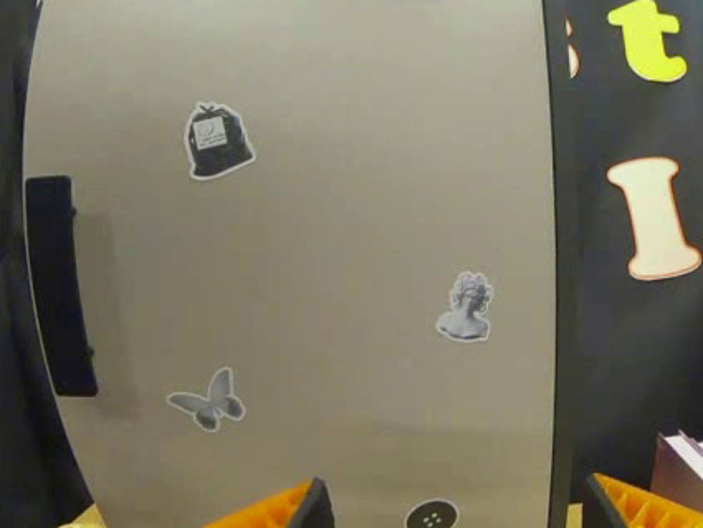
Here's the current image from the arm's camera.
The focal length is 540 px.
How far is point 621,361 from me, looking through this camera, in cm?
I'd say 99.0cm.
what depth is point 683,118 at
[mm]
1083mm.
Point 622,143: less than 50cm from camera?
Nope
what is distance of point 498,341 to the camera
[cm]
36.1cm.
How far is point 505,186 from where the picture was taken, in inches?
About 13.7in.
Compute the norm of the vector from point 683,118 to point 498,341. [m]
It comes to 1.121m.
